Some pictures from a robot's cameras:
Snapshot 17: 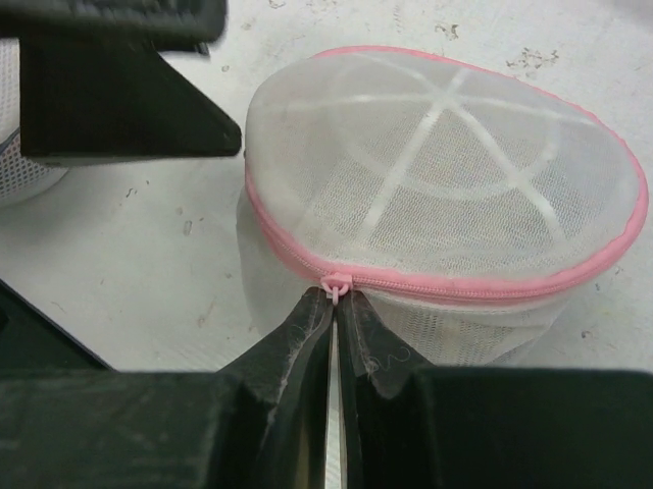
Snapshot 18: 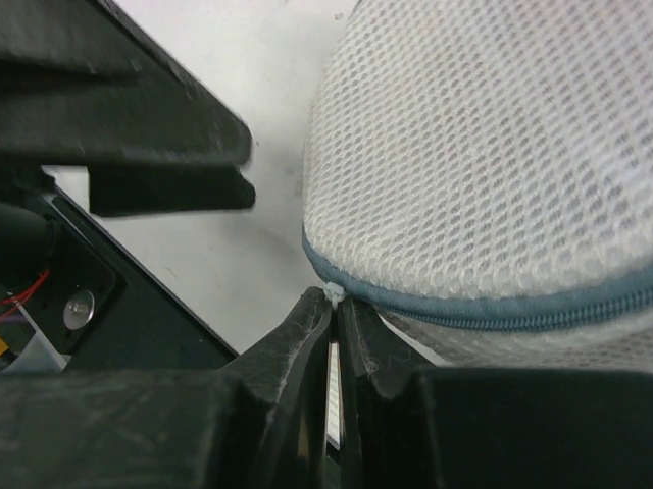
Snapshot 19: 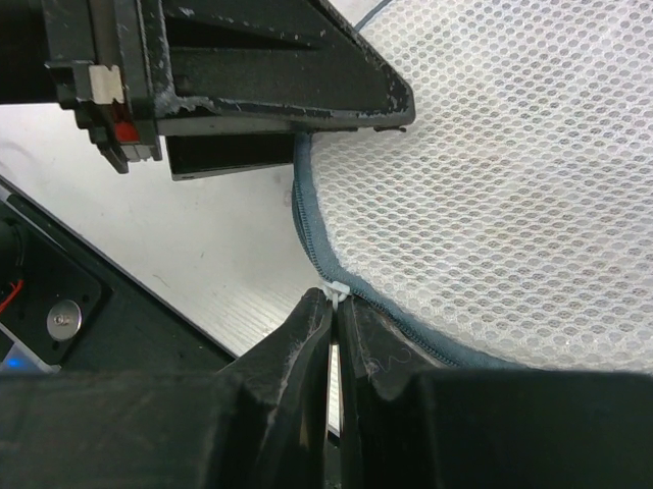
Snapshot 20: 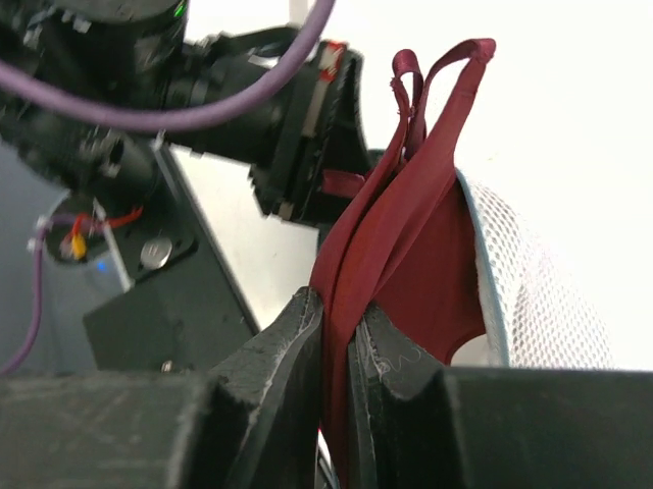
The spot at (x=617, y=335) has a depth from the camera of 316 mm.
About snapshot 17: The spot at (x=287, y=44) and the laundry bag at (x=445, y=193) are 284 mm apart.
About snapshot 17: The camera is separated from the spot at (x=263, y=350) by 91 mm.
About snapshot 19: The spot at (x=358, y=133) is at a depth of 160 mm.
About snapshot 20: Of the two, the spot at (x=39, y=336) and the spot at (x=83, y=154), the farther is the spot at (x=39, y=336).
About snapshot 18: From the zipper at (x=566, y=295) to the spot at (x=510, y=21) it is 99 mm.
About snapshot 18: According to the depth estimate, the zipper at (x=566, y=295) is 110 mm from the camera.
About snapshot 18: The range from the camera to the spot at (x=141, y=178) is 213 mm.
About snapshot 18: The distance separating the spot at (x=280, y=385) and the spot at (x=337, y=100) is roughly 127 mm.
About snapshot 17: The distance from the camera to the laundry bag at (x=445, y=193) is 147 mm.
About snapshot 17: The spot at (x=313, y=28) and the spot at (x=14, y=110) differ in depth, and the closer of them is the spot at (x=14, y=110).
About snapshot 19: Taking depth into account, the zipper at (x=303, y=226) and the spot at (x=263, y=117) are 41 mm apart.
